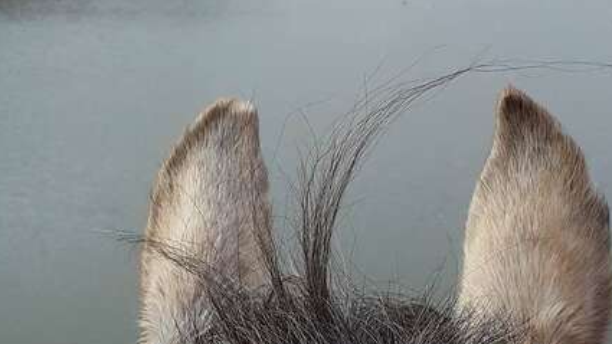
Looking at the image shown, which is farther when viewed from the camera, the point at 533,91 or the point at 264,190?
the point at 533,91

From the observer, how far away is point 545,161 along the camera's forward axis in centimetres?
127

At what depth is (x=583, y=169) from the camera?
126cm

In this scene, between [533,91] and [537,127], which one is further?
[533,91]

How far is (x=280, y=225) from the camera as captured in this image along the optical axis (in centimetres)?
200

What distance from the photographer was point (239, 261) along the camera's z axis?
4.00 feet

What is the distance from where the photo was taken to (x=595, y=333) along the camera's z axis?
1213 millimetres

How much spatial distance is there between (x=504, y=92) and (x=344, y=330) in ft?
1.44

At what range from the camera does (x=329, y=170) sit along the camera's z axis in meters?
1.23

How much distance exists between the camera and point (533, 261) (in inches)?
46.9

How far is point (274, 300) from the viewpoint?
1108 mm

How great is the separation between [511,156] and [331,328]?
0.39m

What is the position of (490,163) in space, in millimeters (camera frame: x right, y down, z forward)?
(260, -12, 1315)

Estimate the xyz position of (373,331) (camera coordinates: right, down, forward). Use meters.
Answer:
(0.08, 0.19, 1.09)

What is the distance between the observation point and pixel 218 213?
124cm

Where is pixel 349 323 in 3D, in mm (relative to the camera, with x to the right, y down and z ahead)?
(50, 177, 1093)

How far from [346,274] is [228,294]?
0.25 m

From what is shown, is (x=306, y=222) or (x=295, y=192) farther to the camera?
(x=295, y=192)

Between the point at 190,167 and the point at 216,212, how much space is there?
91 mm

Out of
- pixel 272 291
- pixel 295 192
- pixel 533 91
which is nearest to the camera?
pixel 272 291

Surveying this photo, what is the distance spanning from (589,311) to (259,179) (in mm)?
474

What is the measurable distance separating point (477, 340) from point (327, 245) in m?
0.21

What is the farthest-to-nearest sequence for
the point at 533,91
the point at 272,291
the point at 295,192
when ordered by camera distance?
1. the point at 533,91
2. the point at 295,192
3. the point at 272,291
